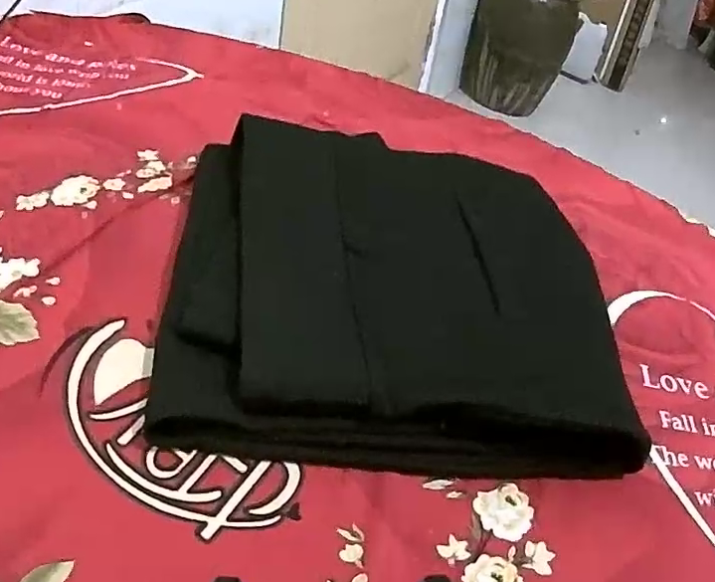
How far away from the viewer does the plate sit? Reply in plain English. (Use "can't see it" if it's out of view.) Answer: can't see it
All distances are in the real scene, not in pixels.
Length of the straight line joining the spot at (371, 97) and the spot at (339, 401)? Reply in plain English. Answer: Between the spot at (371, 97) and the spot at (339, 401), the distance is 36.8 centimeters.
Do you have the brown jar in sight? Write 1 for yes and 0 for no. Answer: 1
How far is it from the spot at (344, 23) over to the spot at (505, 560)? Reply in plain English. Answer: From the spot at (344, 23) to the spot at (505, 560) it is 120.8 centimeters.
